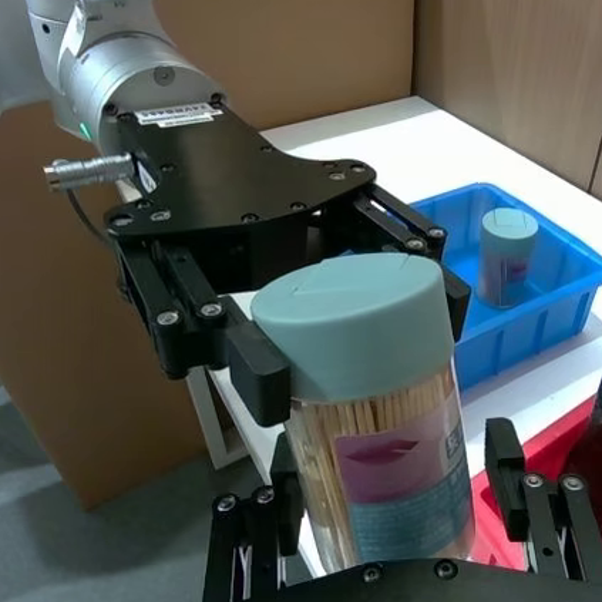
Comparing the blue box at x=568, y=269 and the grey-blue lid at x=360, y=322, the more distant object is the blue box.
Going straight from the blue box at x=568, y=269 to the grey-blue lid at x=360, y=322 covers 0.419 meters.
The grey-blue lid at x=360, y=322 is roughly 0.042 meters across.
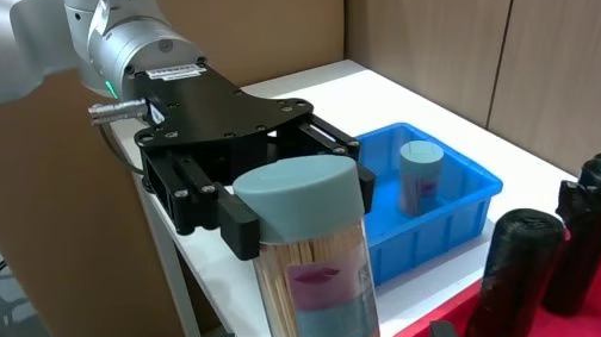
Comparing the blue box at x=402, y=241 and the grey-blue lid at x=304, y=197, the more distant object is the blue box.
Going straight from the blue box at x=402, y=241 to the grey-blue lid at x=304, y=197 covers 0.316 meters.
